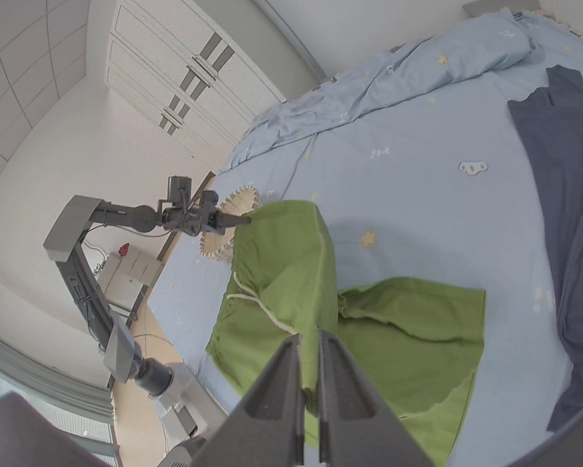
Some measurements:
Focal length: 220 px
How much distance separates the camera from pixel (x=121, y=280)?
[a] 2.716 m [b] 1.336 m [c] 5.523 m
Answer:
a
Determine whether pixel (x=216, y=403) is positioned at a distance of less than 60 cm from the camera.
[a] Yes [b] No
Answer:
a
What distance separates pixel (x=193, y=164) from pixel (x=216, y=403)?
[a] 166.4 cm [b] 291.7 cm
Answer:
b
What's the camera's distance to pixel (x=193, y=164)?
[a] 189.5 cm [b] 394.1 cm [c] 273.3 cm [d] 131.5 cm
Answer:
c
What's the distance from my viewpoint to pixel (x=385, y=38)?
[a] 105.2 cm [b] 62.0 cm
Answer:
a
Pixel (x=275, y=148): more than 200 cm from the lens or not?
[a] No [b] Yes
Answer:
a
